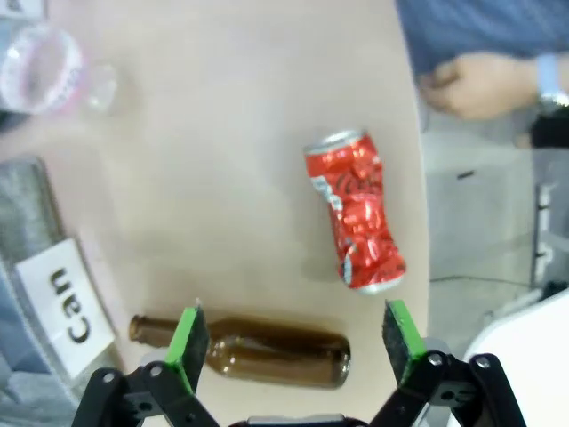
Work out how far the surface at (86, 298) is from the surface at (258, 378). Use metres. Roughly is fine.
0.17 metres
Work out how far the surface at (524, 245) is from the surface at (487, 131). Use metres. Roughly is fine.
0.55 metres
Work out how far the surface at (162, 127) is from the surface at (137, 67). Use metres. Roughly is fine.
0.06 metres
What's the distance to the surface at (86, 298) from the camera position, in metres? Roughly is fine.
0.26 metres
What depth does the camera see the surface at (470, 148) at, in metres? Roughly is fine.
1.06 metres
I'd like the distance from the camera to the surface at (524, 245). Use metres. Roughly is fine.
1.16 metres
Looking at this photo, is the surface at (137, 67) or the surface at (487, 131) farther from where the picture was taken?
the surface at (487, 131)
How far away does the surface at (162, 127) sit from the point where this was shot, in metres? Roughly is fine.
0.25 metres
